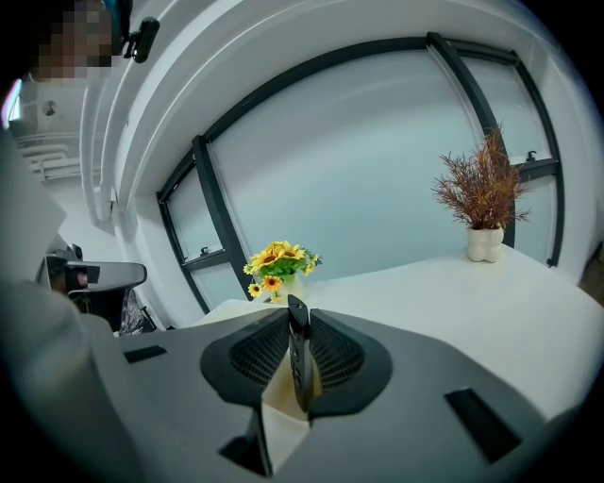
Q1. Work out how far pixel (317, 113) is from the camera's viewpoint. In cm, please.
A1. 58 centimeters

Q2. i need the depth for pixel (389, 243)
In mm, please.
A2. 654 millimeters

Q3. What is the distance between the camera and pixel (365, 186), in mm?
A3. 619 millimeters

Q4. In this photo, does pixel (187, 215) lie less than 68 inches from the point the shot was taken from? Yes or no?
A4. Yes

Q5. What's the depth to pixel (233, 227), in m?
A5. 0.93 meters

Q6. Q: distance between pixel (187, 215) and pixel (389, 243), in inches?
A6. 62 inches

